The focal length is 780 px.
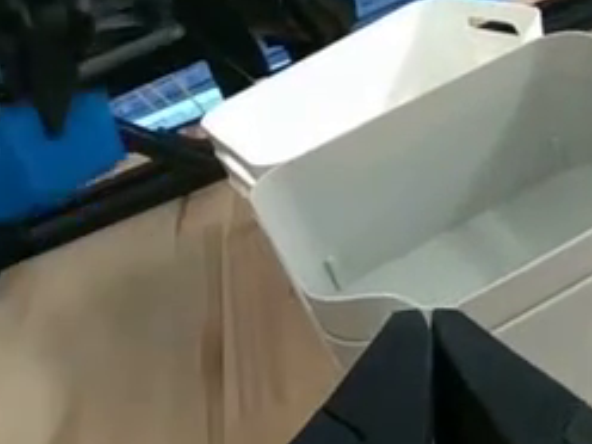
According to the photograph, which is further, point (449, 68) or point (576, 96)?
point (449, 68)

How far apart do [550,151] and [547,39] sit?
6.6 cm

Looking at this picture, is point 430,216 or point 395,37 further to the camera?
point 395,37

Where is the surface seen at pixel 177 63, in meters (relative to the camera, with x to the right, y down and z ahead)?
(-0.158, -0.218, 1.075)

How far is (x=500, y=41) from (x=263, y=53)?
24.71 inches

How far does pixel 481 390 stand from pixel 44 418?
48.6 cm

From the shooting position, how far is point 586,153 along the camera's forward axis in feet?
1.391

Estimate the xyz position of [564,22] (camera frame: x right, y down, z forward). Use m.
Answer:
(0.253, -0.187, 0.703)

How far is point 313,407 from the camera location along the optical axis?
42.5 cm

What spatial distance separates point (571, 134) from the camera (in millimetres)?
423

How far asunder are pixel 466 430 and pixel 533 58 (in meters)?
0.363

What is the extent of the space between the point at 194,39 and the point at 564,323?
0.845 meters

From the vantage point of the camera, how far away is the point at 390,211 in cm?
43.0

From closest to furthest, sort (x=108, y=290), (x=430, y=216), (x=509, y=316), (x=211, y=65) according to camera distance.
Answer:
(x=509, y=316)
(x=430, y=216)
(x=108, y=290)
(x=211, y=65)

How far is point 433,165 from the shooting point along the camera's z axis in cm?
42.3

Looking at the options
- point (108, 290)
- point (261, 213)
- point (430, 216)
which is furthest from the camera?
point (108, 290)

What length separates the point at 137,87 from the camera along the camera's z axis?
1.083 meters

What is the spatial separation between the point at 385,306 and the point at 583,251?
81mm

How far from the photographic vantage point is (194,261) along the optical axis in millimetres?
619

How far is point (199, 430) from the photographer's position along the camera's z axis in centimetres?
44.6

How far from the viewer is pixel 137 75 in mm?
1073

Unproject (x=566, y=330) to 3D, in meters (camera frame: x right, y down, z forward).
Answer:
(0.113, 0.045, 0.314)

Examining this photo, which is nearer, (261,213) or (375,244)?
(261,213)
